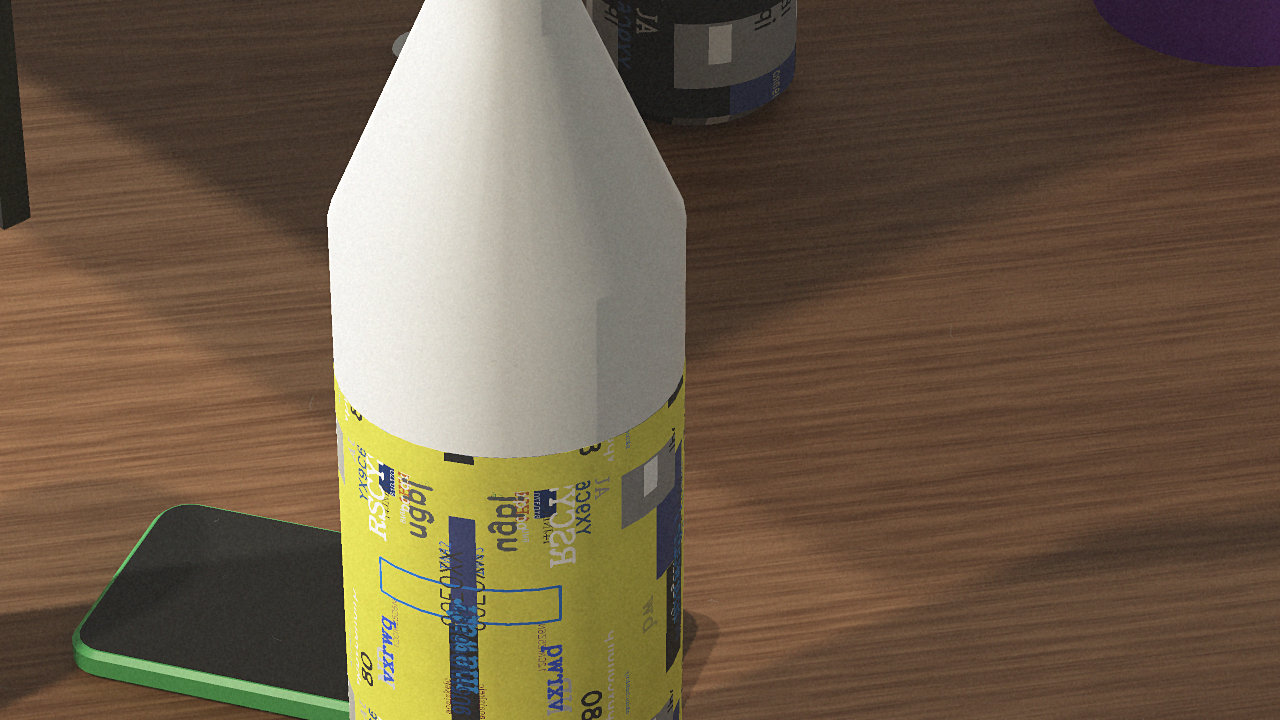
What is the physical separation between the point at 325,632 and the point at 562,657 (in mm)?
164

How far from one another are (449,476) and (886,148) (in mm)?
420

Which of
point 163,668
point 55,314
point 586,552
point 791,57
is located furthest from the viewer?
point 791,57

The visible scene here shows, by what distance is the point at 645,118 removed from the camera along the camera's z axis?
1.296 meters

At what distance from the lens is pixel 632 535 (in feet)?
2.980

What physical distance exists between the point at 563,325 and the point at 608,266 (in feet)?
0.050

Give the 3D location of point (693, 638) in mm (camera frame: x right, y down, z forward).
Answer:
(14, 71, 1079)

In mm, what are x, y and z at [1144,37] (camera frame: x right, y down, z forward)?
(159, -102, 1334)

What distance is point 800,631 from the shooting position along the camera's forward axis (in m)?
1.081

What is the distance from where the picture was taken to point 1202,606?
1091mm

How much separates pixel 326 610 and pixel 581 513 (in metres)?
0.194

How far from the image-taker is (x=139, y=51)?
4.367ft

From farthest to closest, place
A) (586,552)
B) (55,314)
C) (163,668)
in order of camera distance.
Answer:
1. (55,314)
2. (163,668)
3. (586,552)

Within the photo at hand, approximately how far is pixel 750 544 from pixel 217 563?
14.0 centimetres

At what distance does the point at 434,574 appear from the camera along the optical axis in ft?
2.968

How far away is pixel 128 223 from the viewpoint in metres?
1.246

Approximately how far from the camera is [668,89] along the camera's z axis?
128.0cm

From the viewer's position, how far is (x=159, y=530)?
110.3 cm

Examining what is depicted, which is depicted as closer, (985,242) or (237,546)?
(237,546)

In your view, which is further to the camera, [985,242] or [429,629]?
[985,242]

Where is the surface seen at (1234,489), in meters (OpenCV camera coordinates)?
(0.159, 0.035, 1.134)

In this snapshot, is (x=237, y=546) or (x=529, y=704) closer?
(x=529, y=704)

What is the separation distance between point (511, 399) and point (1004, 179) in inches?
16.51
